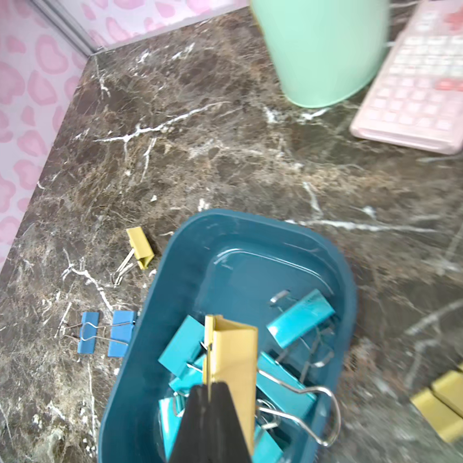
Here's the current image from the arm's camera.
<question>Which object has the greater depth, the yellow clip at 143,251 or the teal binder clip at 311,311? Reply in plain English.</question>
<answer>The yellow clip, it's more distant.</answer>
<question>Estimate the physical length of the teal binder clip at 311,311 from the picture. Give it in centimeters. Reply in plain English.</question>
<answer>That's around 5.0 centimeters.</answer>
